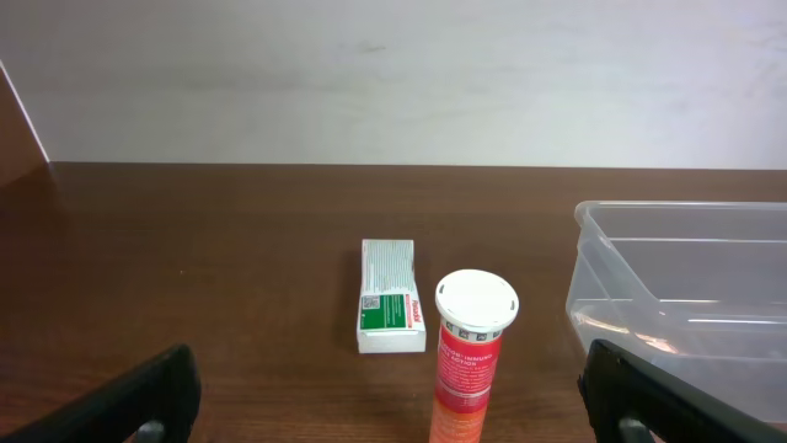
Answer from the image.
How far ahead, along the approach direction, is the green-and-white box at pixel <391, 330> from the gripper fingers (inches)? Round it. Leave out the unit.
6
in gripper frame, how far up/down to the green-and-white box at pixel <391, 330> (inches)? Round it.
5 down
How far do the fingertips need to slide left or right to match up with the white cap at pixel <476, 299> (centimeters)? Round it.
3 right
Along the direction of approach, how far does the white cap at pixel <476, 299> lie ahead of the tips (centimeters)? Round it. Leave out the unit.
6
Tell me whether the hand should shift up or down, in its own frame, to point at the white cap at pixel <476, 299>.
down
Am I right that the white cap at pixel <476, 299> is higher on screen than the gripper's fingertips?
yes
